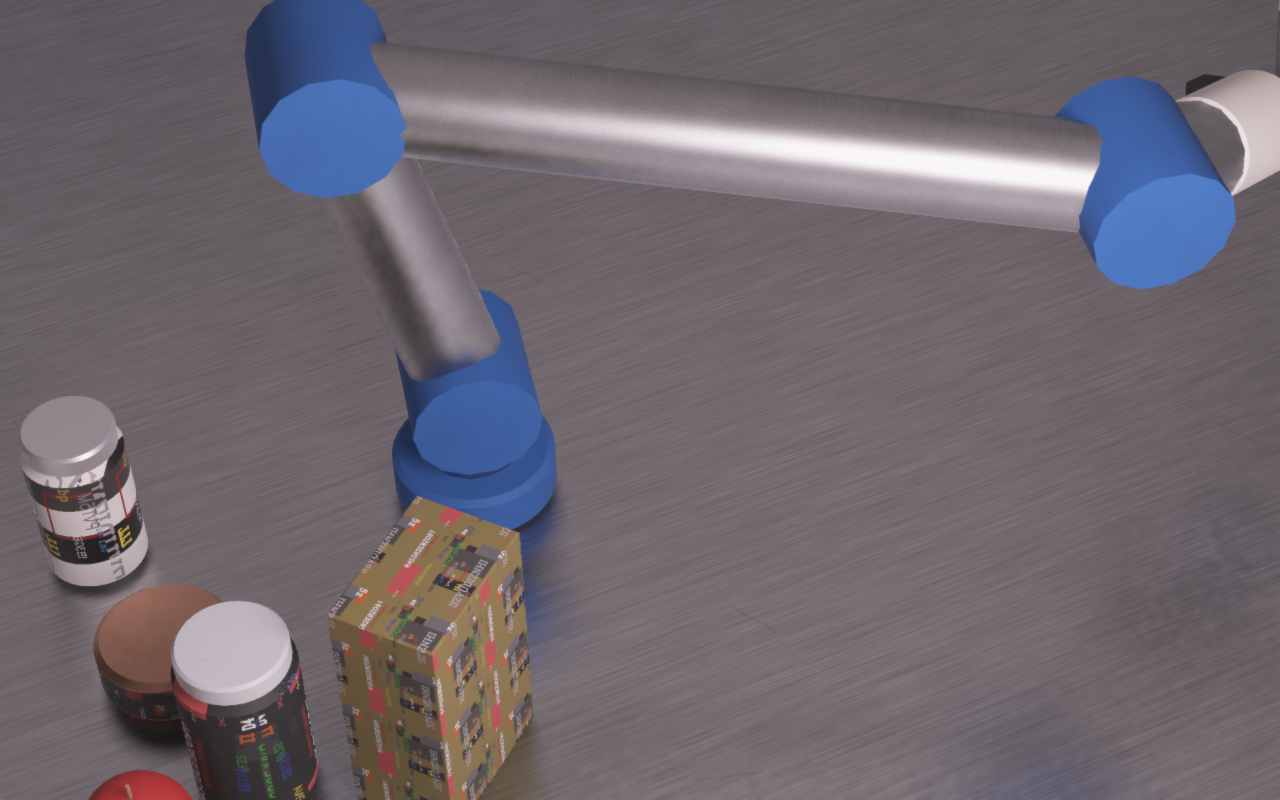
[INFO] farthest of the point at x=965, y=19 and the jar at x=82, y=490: The point at x=965, y=19.
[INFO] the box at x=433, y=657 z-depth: 1.28 m.
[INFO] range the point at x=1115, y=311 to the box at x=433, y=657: 0.64 m.
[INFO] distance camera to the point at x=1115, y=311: 1.70 m.
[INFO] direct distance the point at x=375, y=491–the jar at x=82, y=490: 0.20 m.
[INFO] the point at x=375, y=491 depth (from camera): 1.59 m.
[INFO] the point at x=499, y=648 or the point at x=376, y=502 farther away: The point at x=376, y=502.
